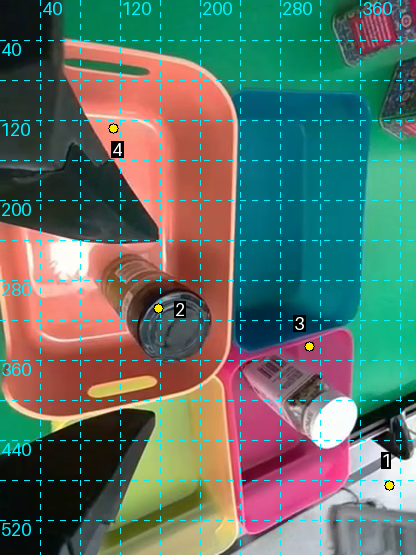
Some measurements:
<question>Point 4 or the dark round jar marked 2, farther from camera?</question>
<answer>point 4</answer>
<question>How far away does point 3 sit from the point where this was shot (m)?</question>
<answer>0.373 metres</answer>
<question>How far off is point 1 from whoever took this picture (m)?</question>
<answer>2.251 metres</answer>
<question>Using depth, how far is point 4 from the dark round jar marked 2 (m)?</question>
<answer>0.149 metres</answer>
